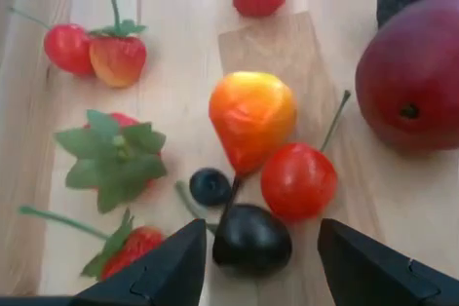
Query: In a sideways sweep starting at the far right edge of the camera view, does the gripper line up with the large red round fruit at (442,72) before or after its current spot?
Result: Before.
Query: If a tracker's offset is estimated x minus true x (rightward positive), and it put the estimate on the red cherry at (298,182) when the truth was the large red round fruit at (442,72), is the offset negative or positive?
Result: Negative.
